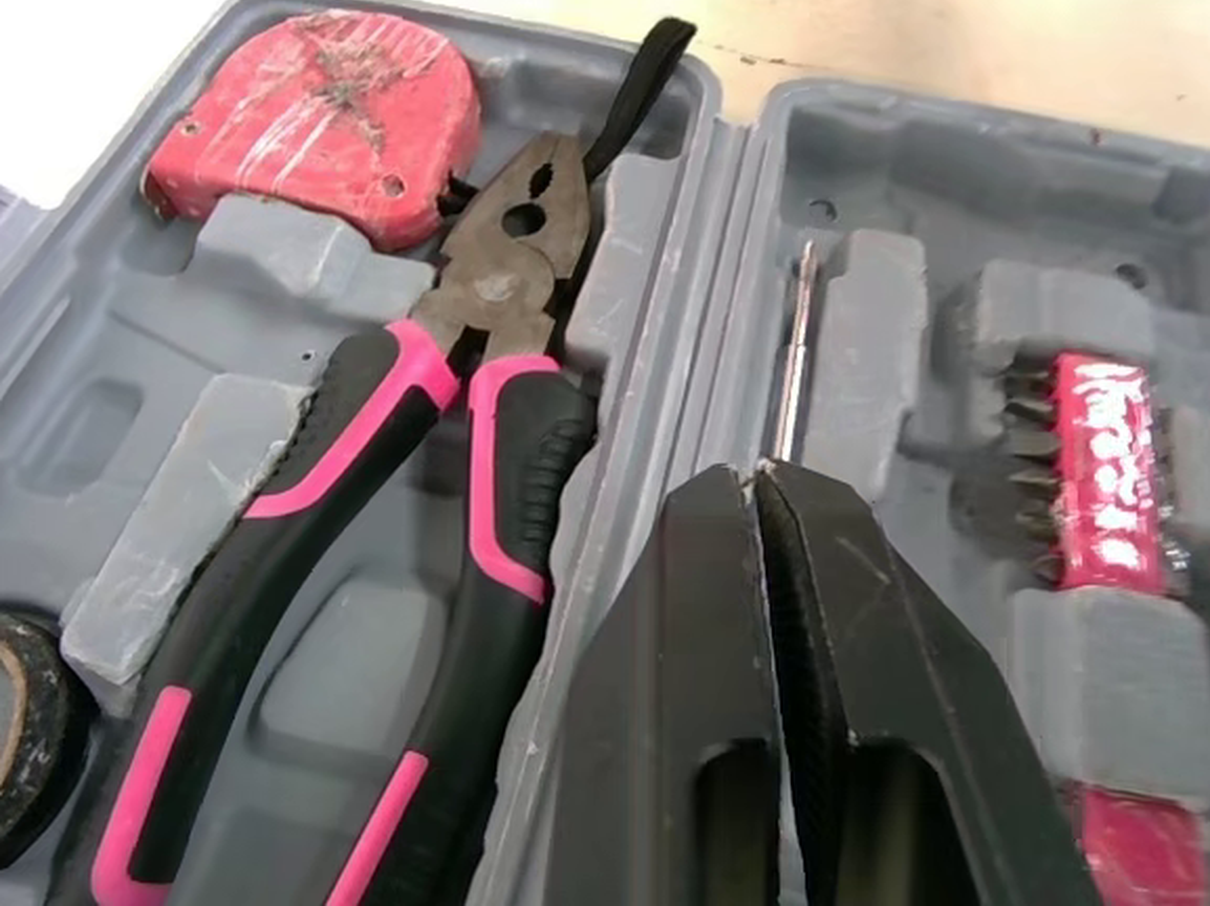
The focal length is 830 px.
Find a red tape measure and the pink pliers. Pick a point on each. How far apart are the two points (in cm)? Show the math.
Red tape measure: at (315, 110), depth ≈ 16.1 cm
Pink pliers: at (533, 449), depth ≈ 13.0 cm
Difference across the image ≈ 8.2 cm
Depth difference = 16.1 - 13.0 = 3.1 cm
Straight-line distance = √(difference across the image² + depth difference²) = √(8.2² + 3.1²) = 8.8 cm
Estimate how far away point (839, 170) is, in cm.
17.3
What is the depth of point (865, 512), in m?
0.078
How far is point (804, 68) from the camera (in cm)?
20.1
